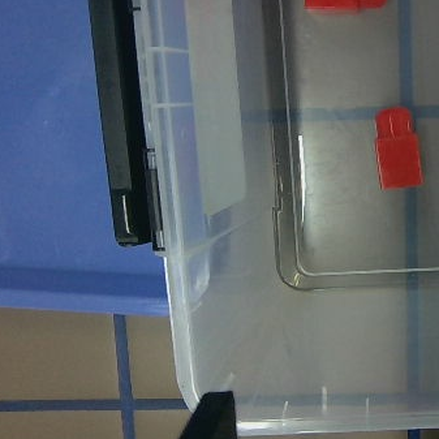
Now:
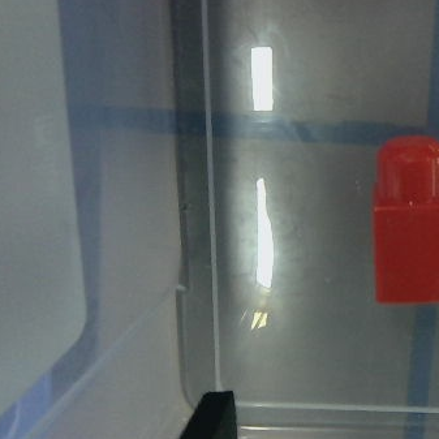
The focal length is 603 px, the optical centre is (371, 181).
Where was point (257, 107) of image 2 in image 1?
[313, 104]
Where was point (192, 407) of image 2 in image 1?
[282, 279]
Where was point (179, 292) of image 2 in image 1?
[274, 209]
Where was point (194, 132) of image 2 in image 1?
[281, 119]
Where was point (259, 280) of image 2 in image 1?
[319, 197]
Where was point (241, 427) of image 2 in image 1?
[313, 290]
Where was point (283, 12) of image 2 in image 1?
[323, 54]
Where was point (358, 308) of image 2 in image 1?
[373, 211]
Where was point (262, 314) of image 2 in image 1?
[320, 220]
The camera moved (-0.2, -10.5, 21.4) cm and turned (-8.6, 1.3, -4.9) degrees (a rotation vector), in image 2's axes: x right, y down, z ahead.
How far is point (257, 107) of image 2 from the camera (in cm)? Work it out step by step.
Same point in image 1: (313, 104)
Lens distortion: small
With the camera's turn undone = (313, 104) rotated by (8.6, -1.3, 4.9) degrees = (308, 4)
Shift in y = 4 - 107 = -103 px
Pixels from centre = 4 - 181 = -177 px
Depth = (focal length * move down - pixels from centre * move ahead) / shift = (603 * (-10.5) - (-177) * 21.4) / (-103) = (-6331.5 - (-3787.8)) / (-103) = -2543.7 / (-103) = 24.7 cm
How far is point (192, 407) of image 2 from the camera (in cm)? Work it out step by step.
Same point in image 1: (282, 279)
Lens distortion: small
With the camera's turn undone = (282, 279) rotated by (8.6, -1.3, 4.9) degrees = (265, 179)
Shift in y = 179 - 407 = -228 px
Pixels from centre = 179 - 181 = -2 px
Depth = (focal length * move down - pixels from centre * move ahead) / shift = (603 * (-10.5) - (-2) * 21.4) / (-228) = (-6331.5 - (-42.8)) / (-228) = -6288.7 / (-228) = 27.6 cm
